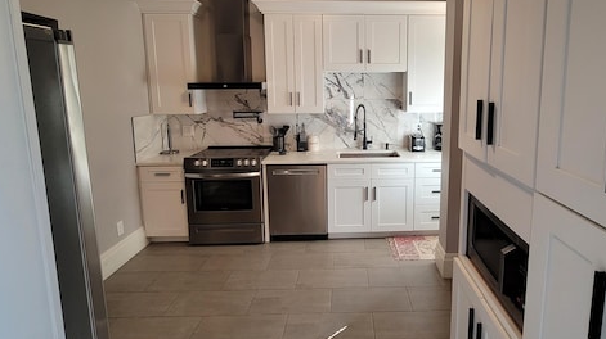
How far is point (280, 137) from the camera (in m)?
3.962
